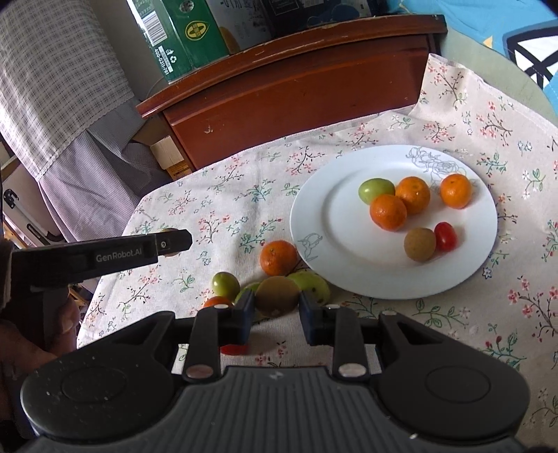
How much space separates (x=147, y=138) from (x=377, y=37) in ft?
1.85

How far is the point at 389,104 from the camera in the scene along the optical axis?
0.34m

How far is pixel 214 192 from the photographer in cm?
37.9

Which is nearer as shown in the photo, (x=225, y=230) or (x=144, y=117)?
(x=225, y=230)

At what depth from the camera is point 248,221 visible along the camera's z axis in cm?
30.1

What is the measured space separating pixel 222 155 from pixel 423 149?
1.034ft

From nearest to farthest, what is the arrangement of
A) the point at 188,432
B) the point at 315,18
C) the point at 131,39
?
1. the point at 188,432
2. the point at 315,18
3. the point at 131,39

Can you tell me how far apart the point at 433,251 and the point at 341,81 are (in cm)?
27.9

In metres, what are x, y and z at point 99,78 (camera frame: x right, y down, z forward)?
(-0.434, -0.384, 0.445)

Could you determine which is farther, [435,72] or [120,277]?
[120,277]

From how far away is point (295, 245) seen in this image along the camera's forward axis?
230 mm

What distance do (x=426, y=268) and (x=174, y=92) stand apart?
1.278ft

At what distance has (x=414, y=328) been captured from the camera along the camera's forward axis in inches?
2.88

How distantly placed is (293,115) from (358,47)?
0.488 feet

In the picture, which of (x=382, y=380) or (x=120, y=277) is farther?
(x=120, y=277)

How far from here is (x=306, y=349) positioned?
17.5 cm

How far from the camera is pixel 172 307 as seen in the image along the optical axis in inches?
9.95

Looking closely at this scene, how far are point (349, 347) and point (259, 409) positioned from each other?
3.4 cm

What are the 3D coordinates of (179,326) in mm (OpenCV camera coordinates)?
(-35, 34, 86)

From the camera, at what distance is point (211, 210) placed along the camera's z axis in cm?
35.5

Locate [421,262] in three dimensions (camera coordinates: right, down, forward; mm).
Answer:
(115, 23, 181)

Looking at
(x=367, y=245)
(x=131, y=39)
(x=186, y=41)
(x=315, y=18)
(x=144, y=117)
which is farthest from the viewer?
(x=131, y=39)

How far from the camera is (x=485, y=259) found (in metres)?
0.15
